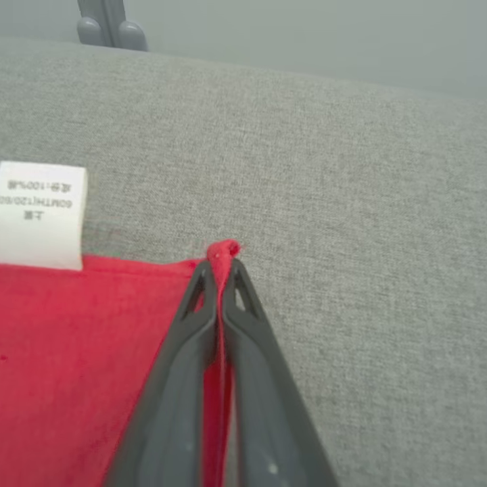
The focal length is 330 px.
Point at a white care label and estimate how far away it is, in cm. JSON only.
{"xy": [40, 190], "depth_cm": 10.0}
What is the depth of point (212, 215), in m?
0.15
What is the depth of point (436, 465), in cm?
10.1
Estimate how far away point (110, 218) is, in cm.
14.4
